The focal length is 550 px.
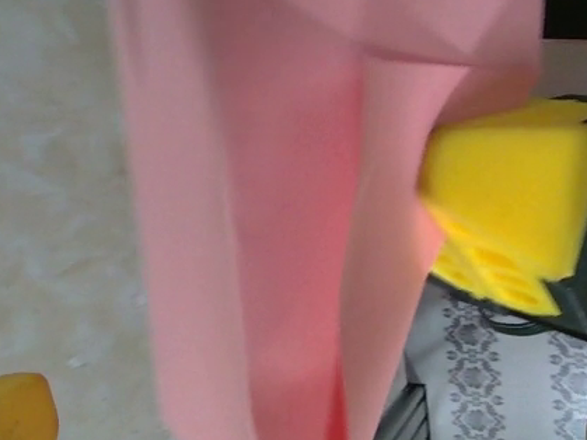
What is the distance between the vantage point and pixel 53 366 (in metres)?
0.265

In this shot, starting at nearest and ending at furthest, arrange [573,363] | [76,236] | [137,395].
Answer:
[76,236] < [137,395] < [573,363]

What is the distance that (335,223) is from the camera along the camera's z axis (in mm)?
99

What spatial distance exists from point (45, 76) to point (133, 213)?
0.085 metres

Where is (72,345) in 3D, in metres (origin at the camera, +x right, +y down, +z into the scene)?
(-0.108, 0.061, 0.274)

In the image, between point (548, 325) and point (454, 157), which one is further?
point (548, 325)

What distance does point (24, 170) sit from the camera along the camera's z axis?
10.10 inches

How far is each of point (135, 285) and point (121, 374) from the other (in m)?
0.048

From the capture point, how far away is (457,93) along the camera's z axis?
119 mm

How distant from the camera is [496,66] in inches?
4.97

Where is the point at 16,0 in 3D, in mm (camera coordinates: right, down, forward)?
(-128, -102, 256)

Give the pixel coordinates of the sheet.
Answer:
(299, 145)

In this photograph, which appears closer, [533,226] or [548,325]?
[533,226]

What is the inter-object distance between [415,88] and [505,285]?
0.056m

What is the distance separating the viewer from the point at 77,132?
11.17 inches

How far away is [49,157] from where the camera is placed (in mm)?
269

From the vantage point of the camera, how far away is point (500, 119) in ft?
0.393

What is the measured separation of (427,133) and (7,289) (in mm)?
209
